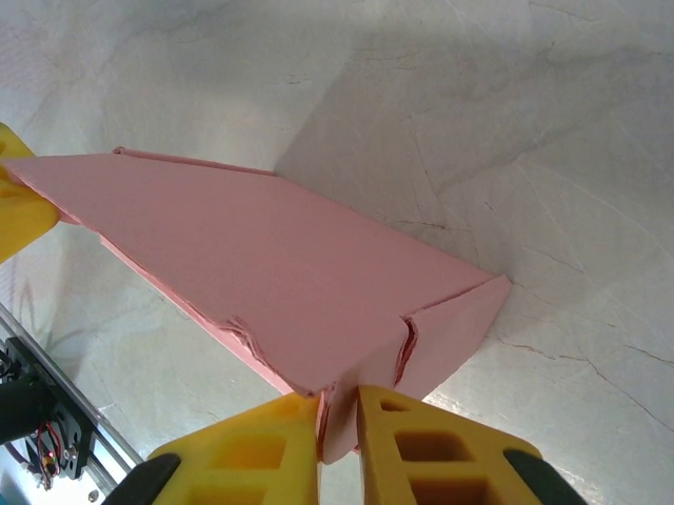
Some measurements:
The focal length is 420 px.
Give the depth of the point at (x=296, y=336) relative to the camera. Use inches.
It's roughly 3.5 inches from the lens.
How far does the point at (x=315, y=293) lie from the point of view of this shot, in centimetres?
11.2 centimetres, roughly.
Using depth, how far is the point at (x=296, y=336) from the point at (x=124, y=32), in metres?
It's about 0.366 metres.
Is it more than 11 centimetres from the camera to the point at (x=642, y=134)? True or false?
True
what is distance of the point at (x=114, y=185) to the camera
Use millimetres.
Roughly 145 millimetres from the viewpoint.
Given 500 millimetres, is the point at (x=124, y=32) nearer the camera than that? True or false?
True
